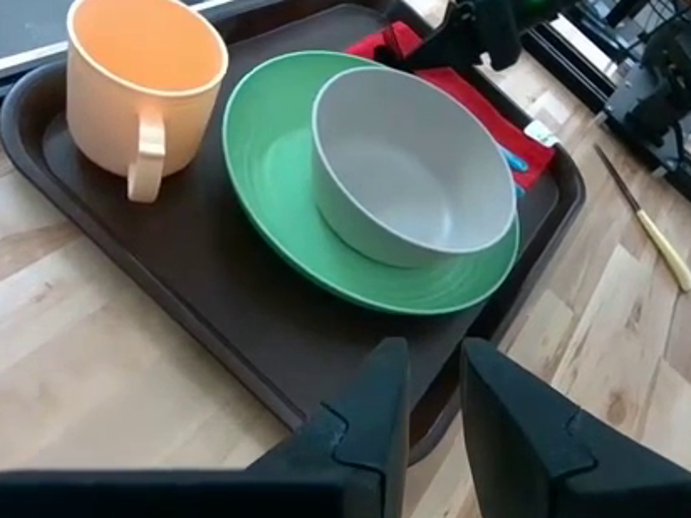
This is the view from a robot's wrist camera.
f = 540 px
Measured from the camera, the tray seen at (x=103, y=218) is 354 millimeters away.
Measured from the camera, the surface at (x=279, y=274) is 386 millimeters away.
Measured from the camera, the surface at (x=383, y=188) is 457 millimeters away.
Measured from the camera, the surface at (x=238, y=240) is 387 millimeters away.
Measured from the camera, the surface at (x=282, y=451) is 64 millimeters away.
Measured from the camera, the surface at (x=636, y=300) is 541 millimeters away.
